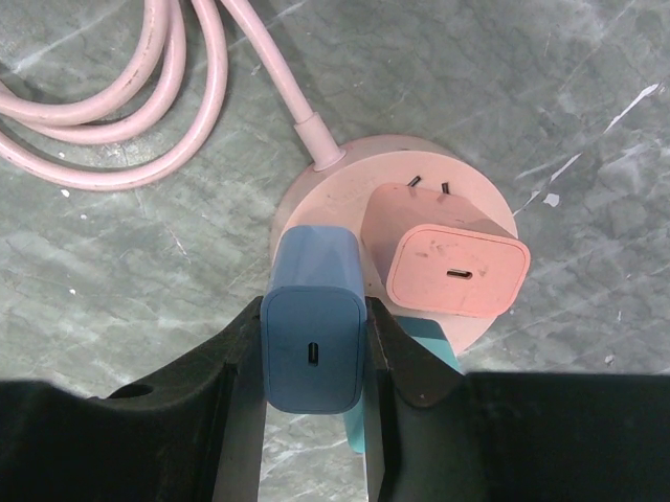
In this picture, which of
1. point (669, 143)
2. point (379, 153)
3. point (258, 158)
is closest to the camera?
point (379, 153)

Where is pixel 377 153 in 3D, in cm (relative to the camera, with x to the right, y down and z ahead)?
(1.5, -3.5, 16.1)

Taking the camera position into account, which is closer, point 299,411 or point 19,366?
point 299,411

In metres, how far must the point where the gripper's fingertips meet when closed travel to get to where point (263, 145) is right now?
0.072

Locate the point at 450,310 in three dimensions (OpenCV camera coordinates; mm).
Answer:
(36, 19, 143)

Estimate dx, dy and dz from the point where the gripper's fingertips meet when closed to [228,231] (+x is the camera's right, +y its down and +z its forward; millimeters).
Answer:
(-41, -26, 45)

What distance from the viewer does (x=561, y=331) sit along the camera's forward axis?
0.242 meters

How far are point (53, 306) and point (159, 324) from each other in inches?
1.77

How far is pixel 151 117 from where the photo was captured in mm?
167

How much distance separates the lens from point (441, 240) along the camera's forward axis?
131mm

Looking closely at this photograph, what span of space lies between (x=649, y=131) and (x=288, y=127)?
0.161 metres

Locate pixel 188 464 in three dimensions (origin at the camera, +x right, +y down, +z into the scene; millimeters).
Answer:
(-21, 31, 66)

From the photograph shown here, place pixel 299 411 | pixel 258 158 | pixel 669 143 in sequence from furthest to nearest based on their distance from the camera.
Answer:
pixel 669 143, pixel 258 158, pixel 299 411

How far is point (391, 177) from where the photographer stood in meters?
0.163

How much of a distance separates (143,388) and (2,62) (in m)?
0.148

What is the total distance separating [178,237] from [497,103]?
0.145 meters

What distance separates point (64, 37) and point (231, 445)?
0.494 feet

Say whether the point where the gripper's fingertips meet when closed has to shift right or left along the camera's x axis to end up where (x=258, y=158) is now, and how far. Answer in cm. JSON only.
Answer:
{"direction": "left", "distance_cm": 2.6}

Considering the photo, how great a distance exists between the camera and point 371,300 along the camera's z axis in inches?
5.40

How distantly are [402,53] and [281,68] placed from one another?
1.92 inches

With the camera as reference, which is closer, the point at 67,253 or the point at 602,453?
the point at 602,453

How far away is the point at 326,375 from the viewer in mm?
124

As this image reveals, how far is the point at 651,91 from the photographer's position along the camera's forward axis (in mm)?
193

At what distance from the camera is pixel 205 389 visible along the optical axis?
0.075 metres

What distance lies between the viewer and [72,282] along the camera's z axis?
19.5cm

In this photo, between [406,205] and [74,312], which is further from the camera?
[74,312]

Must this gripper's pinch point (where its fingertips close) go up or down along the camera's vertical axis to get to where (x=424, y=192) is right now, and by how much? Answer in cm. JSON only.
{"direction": "up", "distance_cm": 3.8}
